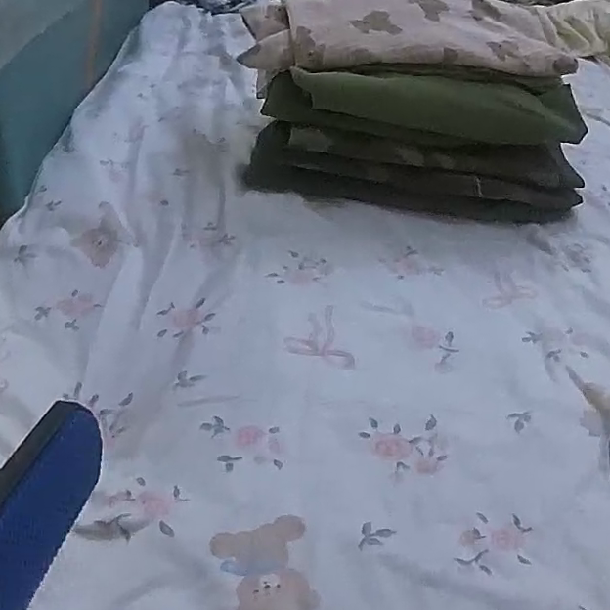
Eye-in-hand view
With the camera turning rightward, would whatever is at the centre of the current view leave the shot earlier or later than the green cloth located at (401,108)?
Earlier.

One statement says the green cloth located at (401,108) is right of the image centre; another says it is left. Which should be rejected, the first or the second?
The second.

